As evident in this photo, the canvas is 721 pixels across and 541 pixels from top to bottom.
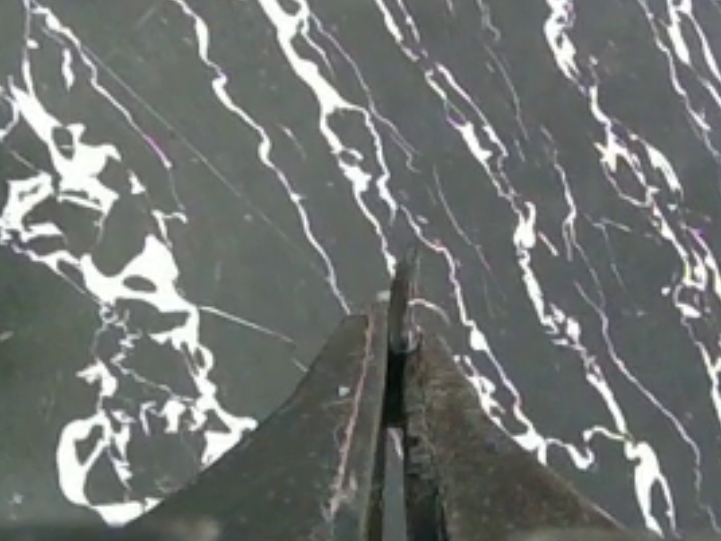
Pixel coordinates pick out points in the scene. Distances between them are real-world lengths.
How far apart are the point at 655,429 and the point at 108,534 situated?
39.7cm

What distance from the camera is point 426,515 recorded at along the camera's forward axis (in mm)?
85

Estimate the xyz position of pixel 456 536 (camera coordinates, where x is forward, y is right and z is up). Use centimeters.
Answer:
(7.8, 0.7, -1.9)

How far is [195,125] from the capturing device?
1.025ft

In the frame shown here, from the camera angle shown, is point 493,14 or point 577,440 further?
point 493,14

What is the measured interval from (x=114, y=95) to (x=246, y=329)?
0.075 meters

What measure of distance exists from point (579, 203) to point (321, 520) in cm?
35.9

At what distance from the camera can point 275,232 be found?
12.57 inches

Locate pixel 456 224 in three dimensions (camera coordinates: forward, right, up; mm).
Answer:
(373, 34, 16)

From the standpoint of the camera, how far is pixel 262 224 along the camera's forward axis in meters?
0.317

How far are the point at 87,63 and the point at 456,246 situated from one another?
0.141m

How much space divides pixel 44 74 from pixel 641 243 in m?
0.263

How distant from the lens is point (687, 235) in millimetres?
472

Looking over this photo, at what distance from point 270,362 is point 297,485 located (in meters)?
0.214

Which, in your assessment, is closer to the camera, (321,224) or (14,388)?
(14,388)

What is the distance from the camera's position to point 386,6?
38.8 cm

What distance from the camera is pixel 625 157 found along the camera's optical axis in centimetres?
46.0

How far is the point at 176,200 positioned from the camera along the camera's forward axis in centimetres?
30.0

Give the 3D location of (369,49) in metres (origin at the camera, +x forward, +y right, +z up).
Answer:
(0.374, 0.004, 0.079)

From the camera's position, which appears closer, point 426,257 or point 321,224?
point 321,224

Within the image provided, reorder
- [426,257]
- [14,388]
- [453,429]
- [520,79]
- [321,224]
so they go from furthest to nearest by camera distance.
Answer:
1. [520,79]
2. [426,257]
3. [321,224]
4. [14,388]
5. [453,429]

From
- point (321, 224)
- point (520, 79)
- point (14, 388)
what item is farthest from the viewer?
point (520, 79)

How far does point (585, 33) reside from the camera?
0.475 metres
